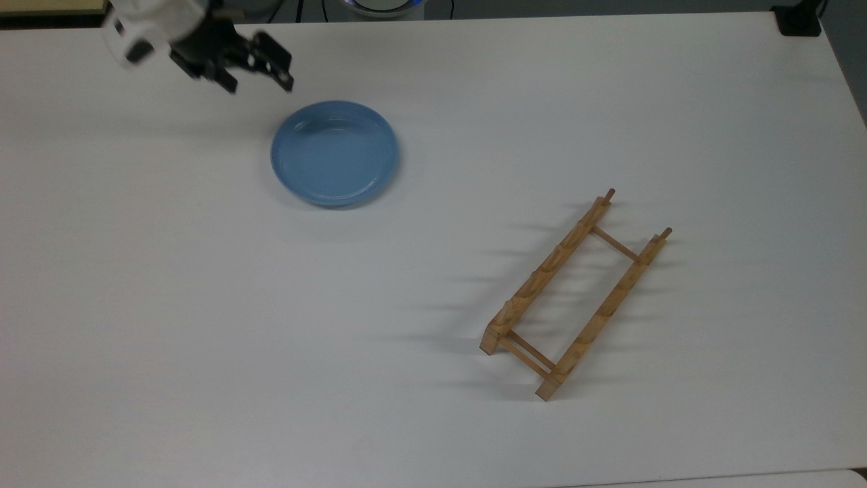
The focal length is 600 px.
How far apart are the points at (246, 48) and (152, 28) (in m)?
0.118
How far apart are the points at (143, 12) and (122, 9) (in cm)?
2.1
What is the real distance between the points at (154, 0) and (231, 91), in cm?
23.0
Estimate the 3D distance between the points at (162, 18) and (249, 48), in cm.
11.5
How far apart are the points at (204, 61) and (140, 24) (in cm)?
9.0
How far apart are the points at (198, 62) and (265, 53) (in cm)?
8.0
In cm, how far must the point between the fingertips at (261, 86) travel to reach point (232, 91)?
4.4
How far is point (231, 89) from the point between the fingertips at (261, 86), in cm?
4.4
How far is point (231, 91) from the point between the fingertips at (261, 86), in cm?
4.5
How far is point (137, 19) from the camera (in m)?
0.641
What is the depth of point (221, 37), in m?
0.710
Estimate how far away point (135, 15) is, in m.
0.634
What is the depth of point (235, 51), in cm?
73.8
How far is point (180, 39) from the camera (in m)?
0.688
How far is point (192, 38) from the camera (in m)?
0.686
